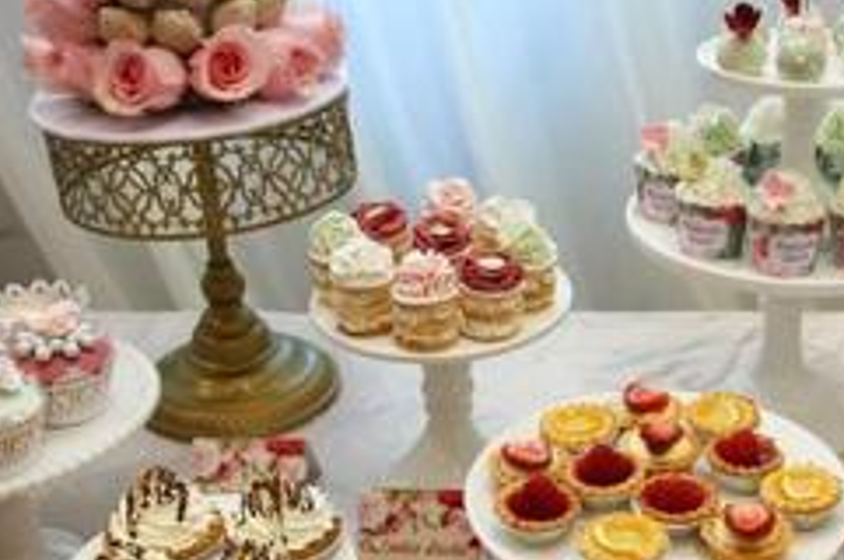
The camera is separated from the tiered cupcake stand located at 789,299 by 63 in.
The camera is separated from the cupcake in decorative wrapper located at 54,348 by 53 in.
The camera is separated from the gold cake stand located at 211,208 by 62 in.
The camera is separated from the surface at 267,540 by 51 in.
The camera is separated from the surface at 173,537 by 51 in.
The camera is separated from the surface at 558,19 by 76 in.
